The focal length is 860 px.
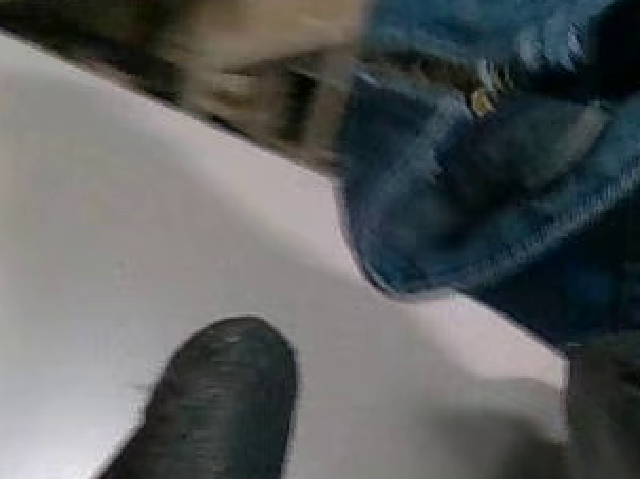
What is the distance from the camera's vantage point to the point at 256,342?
9.3 cm

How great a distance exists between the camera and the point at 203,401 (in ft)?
0.254

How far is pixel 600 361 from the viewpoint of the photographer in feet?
0.282

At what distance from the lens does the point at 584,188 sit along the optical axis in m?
0.218

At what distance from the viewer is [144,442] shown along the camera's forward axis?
0.236 feet

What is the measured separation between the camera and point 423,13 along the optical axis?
0.258 metres

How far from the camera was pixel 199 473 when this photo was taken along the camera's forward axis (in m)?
0.067

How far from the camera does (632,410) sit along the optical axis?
7.7 cm
